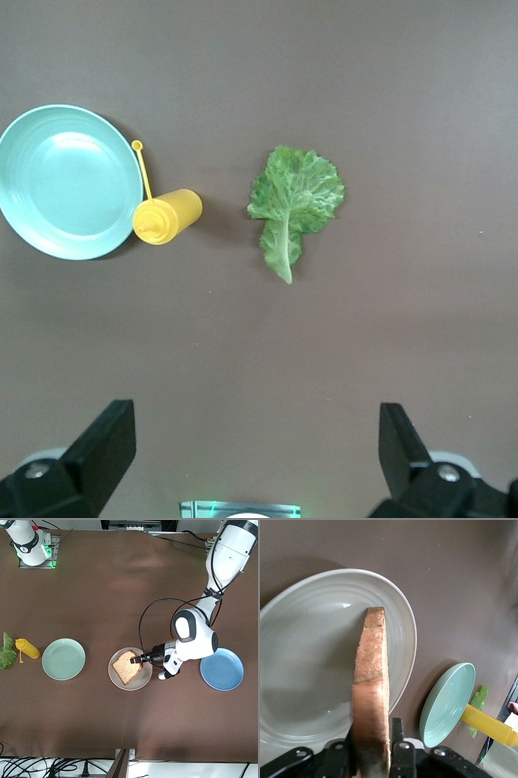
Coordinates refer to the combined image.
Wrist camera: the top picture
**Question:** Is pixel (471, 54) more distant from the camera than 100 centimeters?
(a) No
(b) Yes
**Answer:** (a) No

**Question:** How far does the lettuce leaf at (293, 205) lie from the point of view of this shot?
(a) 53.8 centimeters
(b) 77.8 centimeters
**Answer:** (a) 53.8 centimeters

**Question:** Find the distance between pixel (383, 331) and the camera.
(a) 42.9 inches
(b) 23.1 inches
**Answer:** (b) 23.1 inches

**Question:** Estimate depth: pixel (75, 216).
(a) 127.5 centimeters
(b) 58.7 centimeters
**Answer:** (b) 58.7 centimeters

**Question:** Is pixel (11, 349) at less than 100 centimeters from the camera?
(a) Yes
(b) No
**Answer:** (a) Yes

